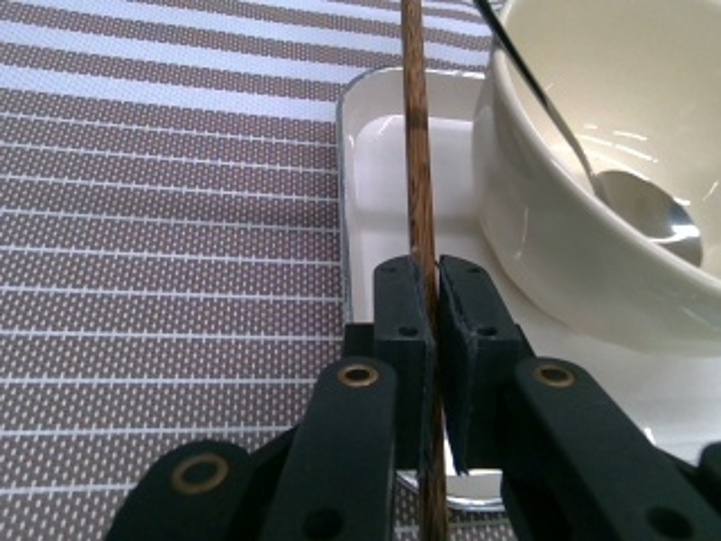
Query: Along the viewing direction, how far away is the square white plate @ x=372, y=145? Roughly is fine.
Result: About 18 cm from the camera.
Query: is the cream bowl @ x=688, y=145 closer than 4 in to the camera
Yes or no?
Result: No.
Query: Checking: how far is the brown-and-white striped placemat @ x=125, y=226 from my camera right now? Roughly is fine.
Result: Roughly 15 cm.
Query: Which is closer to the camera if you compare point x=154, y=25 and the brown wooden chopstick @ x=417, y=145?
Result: It's the brown wooden chopstick @ x=417, y=145.
